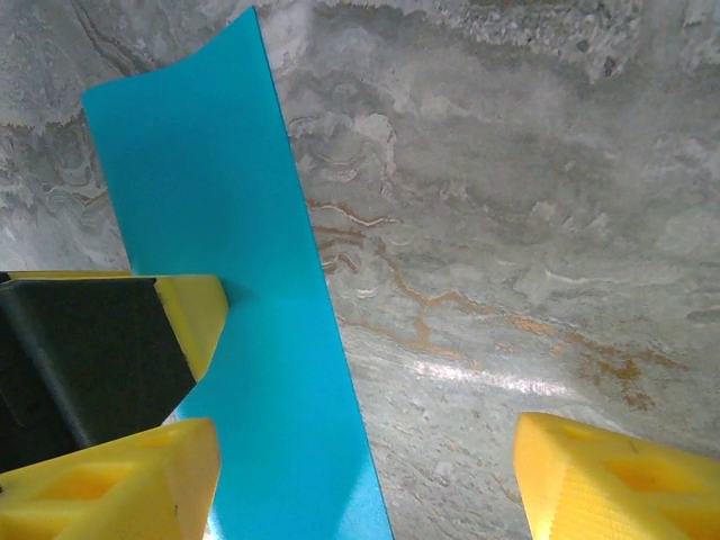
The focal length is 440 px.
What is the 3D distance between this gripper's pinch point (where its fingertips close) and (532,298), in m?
0.05

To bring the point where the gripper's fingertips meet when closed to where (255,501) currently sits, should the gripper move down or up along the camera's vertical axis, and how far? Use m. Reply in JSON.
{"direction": "down", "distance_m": 0.065}

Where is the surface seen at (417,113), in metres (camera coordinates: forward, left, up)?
(0.112, -0.014, 0.040)

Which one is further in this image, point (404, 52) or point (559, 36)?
point (404, 52)

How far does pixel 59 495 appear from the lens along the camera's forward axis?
0.222ft

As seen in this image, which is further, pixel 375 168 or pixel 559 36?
pixel 375 168

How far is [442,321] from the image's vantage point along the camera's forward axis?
0.12 m

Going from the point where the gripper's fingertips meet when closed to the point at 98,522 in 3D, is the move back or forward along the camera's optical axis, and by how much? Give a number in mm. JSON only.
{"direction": "back", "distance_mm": 37}

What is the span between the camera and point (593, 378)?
101 millimetres

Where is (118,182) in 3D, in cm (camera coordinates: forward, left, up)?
(20.4, 11.3, 4.1)

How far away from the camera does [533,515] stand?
0.09 metres

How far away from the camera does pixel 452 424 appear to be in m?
0.13

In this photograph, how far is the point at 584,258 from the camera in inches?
3.80

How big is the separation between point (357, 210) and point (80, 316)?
81 millimetres

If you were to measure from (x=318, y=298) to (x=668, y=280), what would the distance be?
0.10 metres

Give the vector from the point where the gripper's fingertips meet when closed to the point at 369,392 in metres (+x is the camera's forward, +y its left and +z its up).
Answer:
(0.052, -0.002, -0.005)

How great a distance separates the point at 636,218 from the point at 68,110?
0.27 metres

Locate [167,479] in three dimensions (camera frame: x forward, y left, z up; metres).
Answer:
(0.072, 0.032, -0.035)

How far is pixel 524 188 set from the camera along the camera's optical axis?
0.330 feet

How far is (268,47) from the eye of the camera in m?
0.14

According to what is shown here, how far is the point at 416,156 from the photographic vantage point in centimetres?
11.5

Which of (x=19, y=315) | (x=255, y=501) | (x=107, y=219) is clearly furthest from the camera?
(x=107, y=219)

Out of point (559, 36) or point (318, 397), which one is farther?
point (318, 397)

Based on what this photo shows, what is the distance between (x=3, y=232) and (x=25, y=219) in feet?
0.20

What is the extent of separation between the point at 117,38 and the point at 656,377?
22.9 cm

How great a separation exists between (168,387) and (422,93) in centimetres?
11.1

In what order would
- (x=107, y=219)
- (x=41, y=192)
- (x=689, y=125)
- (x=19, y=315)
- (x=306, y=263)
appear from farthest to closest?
1. (x=41, y=192)
2. (x=107, y=219)
3. (x=306, y=263)
4. (x=19, y=315)
5. (x=689, y=125)
